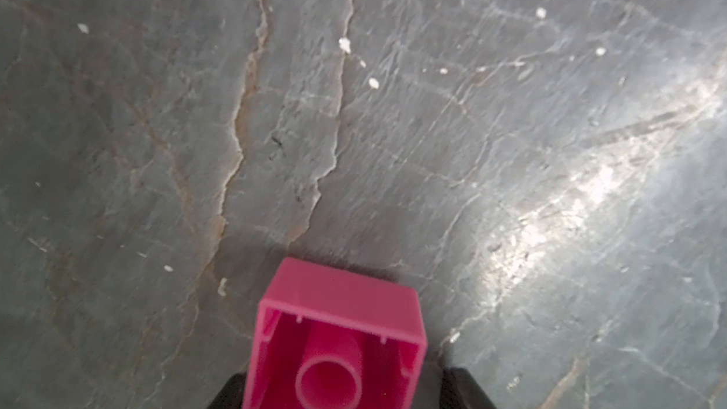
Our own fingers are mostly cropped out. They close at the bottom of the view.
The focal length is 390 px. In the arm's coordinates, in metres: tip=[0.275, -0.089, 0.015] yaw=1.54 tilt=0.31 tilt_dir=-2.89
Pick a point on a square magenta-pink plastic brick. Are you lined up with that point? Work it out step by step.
Square magenta-pink plastic brick: at (334, 388)
Going straight down, the gripper lands at: (349, 383)
Gap right in the picture ≈ -0.001 m
Gap up in the picture ≈ 0.011 m
Picture right, in the arm's axes = (cos(yaw), sin(yaw)) = (cos(1.54), sin(1.54)) = (0.031, 1.000)
Picture up, in the arm's axes = (-sin(yaw), cos(yaw)) = (-1.000, 0.031)
Move = gap right × picture right + gap up × picture up = -0.001 × (0.031, 1.000) + 0.011 × (-1.000, 0.031) = (-0.011, -0.001) m
Target = tip + move = (0.275, -0.089) + (-0.011, -0.001) = (0.264, -0.090) m
Length of the move = √((-0.011)² + (-0.001)²) = 0.011 m
Lined up (within 0.02 m)? 0.011 < 0.02, so yes
